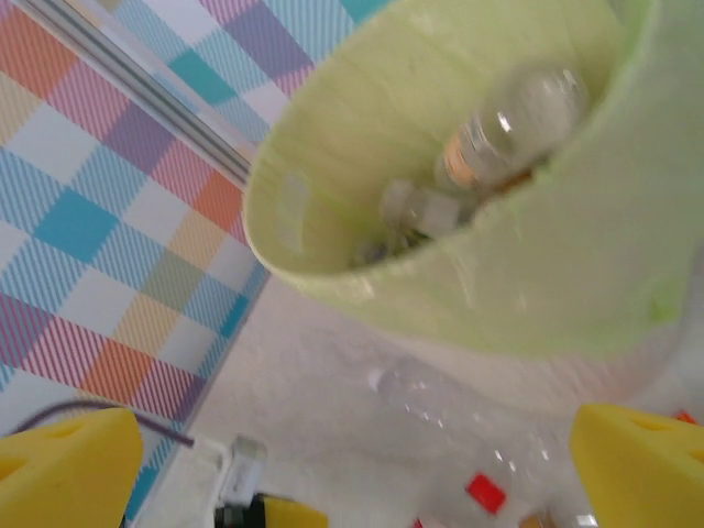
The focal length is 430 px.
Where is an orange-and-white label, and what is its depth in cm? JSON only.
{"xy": [460, 171], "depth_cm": 32.2}
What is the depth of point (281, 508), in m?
0.383
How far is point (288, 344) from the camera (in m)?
0.671
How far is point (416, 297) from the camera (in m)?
0.191
